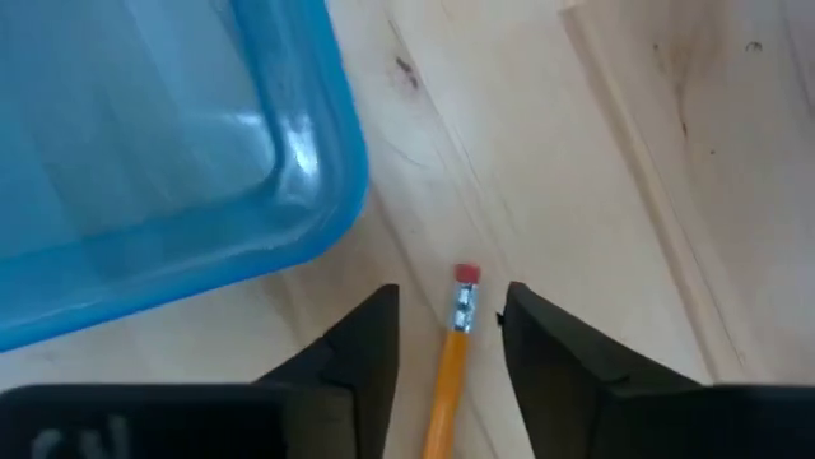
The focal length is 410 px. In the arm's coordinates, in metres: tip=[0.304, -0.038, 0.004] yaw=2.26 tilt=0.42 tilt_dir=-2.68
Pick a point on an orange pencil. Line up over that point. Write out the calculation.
Orange pencil: pixel (467, 272)
Where the gripper would land: (435, 293)
Offset right in the picture ≈ 0.009 m
Offset up in the picture ≈ 0.007 m
Picture right, in the arm's axes = (cos(yaw), sin(yaw)) = (cos(2.26), sin(2.26)) = (-0.636, 0.772)
Picture up, in the arm's axes = (-sin(yaw), cos(yaw)) = (-0.772, -0.636)
Move = offset right × picture right + offset up × picture up = 0.009 × (-0.636, 0.772) + 0.007 × (-0.772, -0.636) = (-0.011, 0.002) m
New position = tip + move = (0.304, -0.038) + (-0.011, 0.002) = (0.293, -0.036) m
Distance to move = √((-0.011)² + 0.002²) = 0.011 m
Lined up before moving (within 0.02 m)? 0.011 < 0.02, so yes
